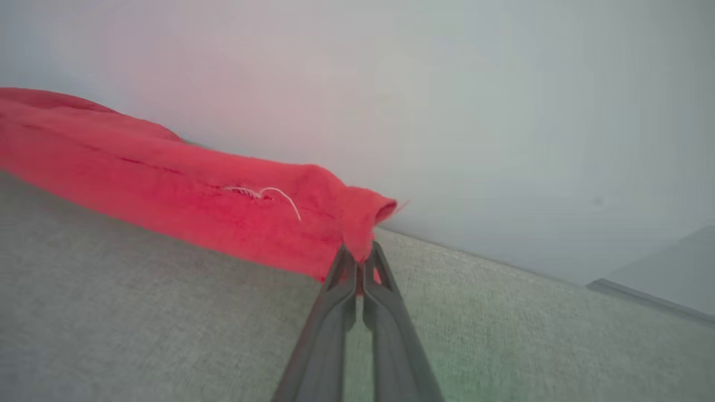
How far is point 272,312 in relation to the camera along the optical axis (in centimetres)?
15.4

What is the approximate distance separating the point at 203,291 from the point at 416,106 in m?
0.199

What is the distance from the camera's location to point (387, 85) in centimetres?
21.3

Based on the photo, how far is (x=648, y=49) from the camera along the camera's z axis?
0.153 m

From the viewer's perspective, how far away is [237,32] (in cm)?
20.8

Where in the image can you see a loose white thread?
[292, 204]

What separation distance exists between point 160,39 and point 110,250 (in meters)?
0.180

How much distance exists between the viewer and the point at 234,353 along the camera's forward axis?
13.8cm

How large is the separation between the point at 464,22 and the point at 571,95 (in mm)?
93

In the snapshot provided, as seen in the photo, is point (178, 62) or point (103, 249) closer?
point (103, 249)

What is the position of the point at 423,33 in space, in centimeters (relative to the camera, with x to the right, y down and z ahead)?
(4.5, -11.0, 17.9)

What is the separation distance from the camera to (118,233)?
17.3 centimetres

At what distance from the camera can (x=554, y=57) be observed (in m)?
0.171

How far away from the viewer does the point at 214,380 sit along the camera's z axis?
12.9 centimetres

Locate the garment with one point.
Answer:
(167, 183)

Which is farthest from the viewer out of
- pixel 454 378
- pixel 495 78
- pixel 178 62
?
pixel 178 62

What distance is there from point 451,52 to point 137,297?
244 millimetres

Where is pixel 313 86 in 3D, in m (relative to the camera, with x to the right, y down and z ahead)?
(-0.036, -0.095, 0.230)

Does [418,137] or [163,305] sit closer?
[163,305]
